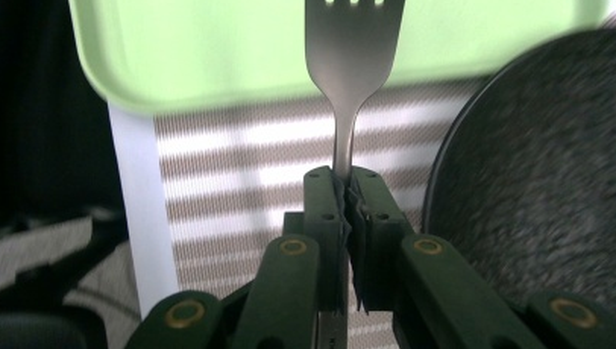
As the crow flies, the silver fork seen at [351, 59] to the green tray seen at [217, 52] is 103 mm.
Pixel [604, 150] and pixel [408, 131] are 106 mm apart.
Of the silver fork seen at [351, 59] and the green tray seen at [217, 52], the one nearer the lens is the silver fork.
